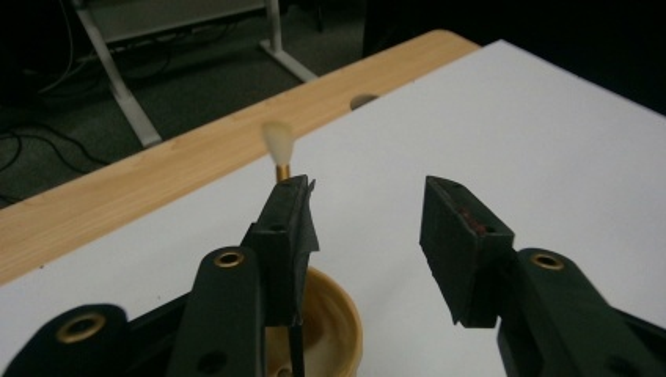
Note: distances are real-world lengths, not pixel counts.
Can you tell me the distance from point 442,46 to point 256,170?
37.7 cm

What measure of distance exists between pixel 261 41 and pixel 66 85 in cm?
93.3

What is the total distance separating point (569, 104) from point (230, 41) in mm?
1821

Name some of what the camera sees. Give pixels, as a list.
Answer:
- brush (278, 148)

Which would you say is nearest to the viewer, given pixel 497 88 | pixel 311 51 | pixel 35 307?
pixel 35 307

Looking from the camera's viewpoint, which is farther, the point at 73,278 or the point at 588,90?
the point at 588,90

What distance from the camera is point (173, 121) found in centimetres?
140.7

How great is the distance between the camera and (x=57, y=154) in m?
1.27

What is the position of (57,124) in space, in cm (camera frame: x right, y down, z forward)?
(-112.7, -26.2, 138.0)

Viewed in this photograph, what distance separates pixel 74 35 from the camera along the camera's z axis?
4.985 feet

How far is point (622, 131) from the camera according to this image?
379mm

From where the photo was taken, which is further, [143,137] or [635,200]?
[143,137]

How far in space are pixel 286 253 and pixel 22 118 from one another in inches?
72.89

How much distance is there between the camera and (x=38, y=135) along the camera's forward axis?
133.0 cm

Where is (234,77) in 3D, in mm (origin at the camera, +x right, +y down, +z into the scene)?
(-475, -536, 1640)

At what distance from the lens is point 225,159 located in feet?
1.15

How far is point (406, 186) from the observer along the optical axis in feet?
1.03

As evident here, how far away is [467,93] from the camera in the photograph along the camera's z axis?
1.356ft
